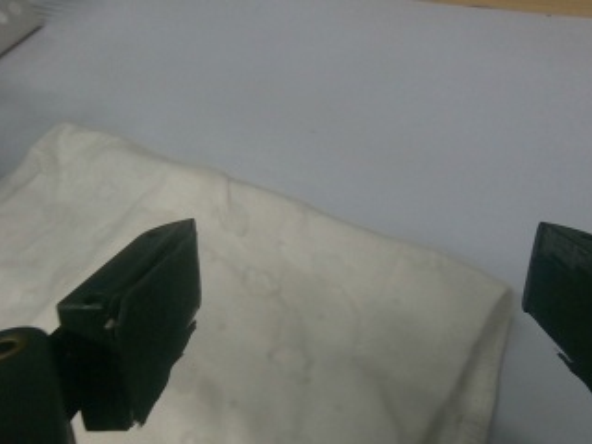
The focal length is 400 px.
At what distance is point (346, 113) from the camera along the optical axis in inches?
9.33

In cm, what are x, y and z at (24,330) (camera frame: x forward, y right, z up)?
(6.7, -4.3, -1.7)

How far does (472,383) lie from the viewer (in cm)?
14.1

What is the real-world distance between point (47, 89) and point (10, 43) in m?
0.09

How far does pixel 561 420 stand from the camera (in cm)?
12.9

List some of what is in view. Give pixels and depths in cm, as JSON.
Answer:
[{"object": "cloth", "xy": [282, 306], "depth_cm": 17.4}]

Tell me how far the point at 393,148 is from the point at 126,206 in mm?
141

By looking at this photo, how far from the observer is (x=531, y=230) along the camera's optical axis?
17.0 centimetres

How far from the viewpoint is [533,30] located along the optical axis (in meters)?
0.25

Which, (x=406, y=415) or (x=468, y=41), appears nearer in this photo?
(x=406, y=415)

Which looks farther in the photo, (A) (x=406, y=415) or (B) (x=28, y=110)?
(B) (x=28, y=110)

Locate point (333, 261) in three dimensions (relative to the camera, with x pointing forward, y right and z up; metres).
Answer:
(0.181, 0.017, -0.018)

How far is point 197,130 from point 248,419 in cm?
17.2

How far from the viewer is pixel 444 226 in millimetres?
181

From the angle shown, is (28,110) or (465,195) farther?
(28,110)

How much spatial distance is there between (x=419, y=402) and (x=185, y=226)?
0.11 m

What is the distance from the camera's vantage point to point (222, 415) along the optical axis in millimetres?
153

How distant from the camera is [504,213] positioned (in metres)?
0.18
